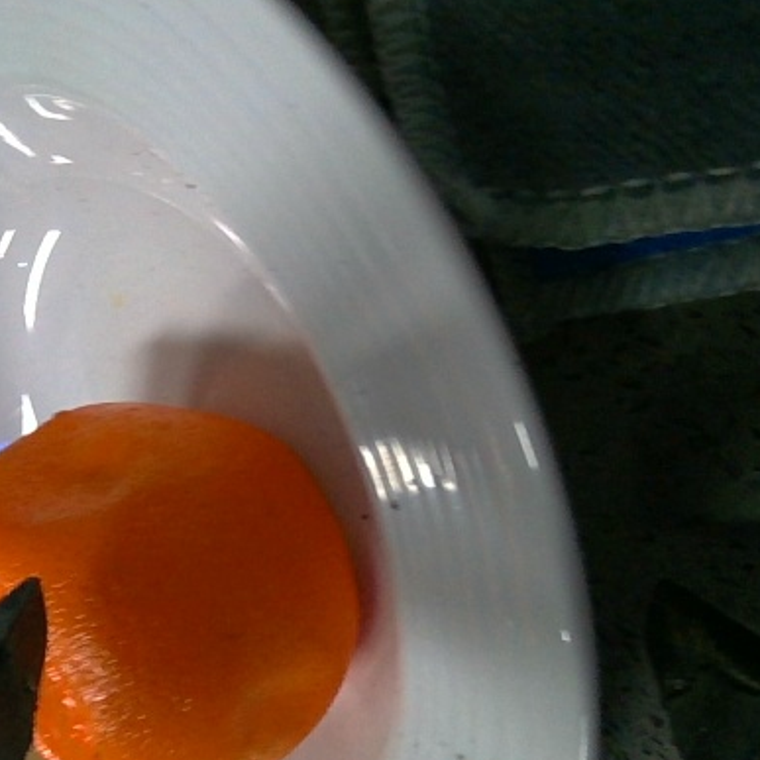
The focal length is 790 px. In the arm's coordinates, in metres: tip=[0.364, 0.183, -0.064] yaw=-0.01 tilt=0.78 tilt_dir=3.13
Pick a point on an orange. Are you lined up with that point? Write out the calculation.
Orange: pixel (181, 541)
Where the gripper would land, going straight down: (358, 573)
Error right in the image ≈ -0.026 m
Error up in the image ≈ -0.004 m
Image right, in the arm's axes = (cos(yaw), sin(yaw)) = (cos(-0.01), sin(-0.01)) = (1.000, -0.010)
Image up, in the arm's axes = (-sin(yaw), cos(yaw)) = (0.010, 1.000)
Move = error right × image right + error up × image up = -0.026 × (1.000, -0.010) + (-0.004) × (0.010, 1.000) = (-0.026, -0.004) m
Goal = tip + move = (0.364, 0.183) + (-0.026, -0.004) = (0.338, 0.179) m
Distance to move = √((-0.026)² + (-0.004)²) = 0.026 m
Lined up (within 0.02 m)? 0.026 ≥ 0.02, so no
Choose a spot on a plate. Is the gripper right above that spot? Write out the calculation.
Plate: pixel (108, 181)
Where the gripper would land, going straight down: (358, 573)
Error right in the image ≈ -0.083 m
Error up in the image ≈ 0.033 m
Image right, in the arm's axes = (cos(yaw), sin(yaw)) = (cos(-0.01), sin(-0.01)) = (1.000, -0.010)
Image up, in the arm's axes = (-sin(yaw), cos(yaw)) = (0.010, 1.000)
Move = error right × image right + error up × image up = -0.083 × (1.000, -0.010) + 0.033 × (0.010, 1.000) = (-0.083, 0.034) m
Goal = tip + move = (0.364, 0.183) + (-0.083, 0.034) = (0.281, 0.217) m
Distance to move = √((-0.083)² + 0.034²) = 0.090 m
Lined up (within 0.02 m)? 0.090 ≥ 0.02, so no
